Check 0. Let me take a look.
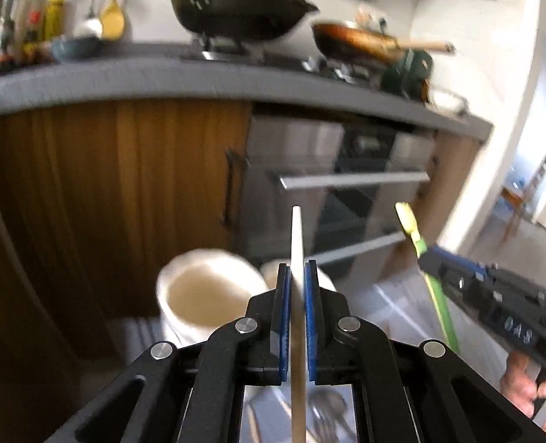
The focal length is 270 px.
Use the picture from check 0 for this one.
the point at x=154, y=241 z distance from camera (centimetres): 48
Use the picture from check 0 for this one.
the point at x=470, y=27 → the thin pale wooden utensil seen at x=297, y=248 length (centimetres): 136
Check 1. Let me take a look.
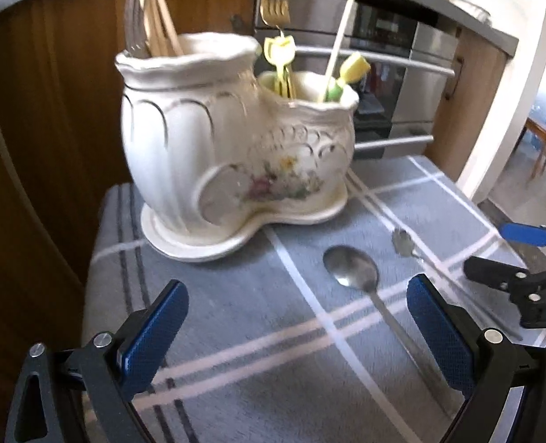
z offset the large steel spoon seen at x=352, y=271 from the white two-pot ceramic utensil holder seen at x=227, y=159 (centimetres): 7
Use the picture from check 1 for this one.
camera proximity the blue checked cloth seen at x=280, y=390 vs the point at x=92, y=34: blue checked cloth seen at x=280, y=390
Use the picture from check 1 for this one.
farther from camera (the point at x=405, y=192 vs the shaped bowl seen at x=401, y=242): point at x=405, y=192
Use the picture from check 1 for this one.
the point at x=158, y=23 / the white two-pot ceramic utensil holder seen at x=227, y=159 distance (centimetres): 11
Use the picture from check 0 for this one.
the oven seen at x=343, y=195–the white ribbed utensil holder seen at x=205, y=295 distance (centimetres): 49
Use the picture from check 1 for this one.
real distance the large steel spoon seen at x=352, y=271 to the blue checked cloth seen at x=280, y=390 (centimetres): 11
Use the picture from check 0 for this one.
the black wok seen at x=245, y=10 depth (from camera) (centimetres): 45
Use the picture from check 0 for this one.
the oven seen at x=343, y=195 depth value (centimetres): 64
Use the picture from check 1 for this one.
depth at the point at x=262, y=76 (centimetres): 19
